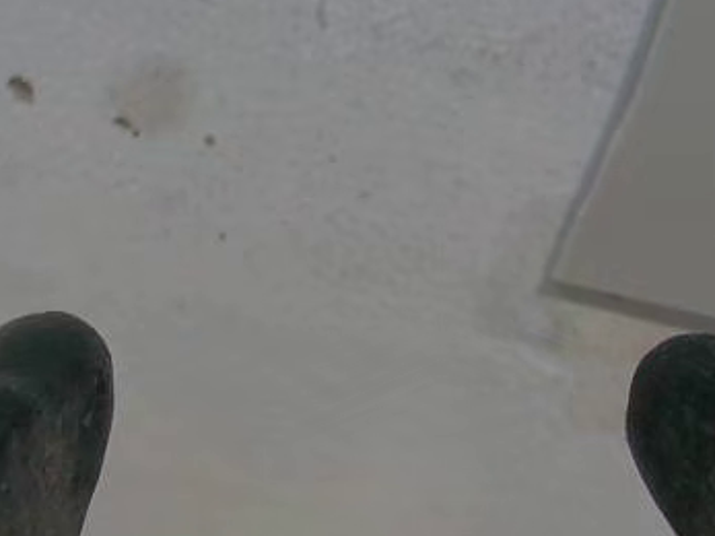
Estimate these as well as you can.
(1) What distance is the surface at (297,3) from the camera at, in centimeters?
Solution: 24.5 centimeters
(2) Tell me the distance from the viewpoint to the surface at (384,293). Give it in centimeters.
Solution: 28.5 centimeters
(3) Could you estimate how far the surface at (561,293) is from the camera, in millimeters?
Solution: 285 millimeters
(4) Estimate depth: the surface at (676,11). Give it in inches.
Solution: 9.8 inches
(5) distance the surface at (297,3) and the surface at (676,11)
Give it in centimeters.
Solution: 11.0 centimeters
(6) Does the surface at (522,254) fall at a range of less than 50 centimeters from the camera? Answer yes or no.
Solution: Yes
